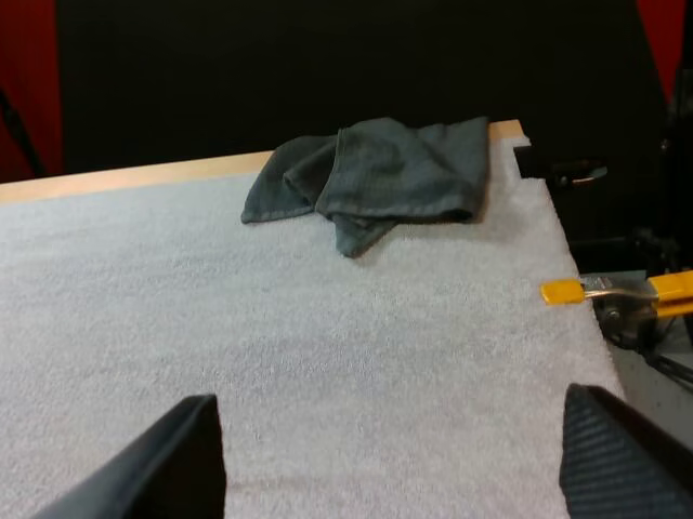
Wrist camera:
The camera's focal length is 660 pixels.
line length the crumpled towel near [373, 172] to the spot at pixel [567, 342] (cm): 28.6
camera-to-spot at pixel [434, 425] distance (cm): 50.7
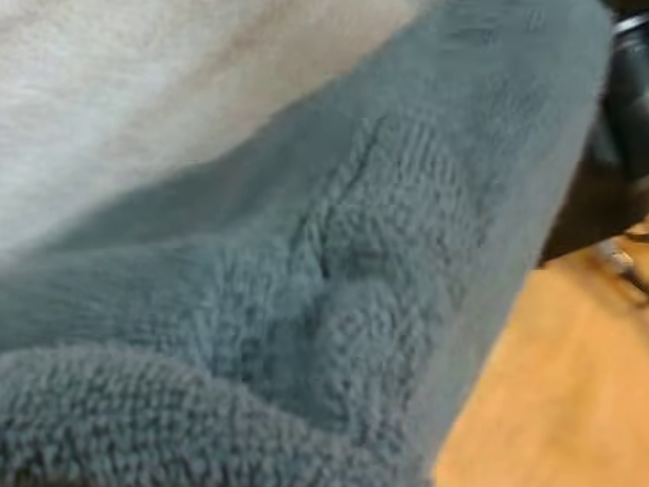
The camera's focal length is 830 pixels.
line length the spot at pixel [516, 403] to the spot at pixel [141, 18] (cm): 31.7
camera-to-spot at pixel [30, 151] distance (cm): 38.5
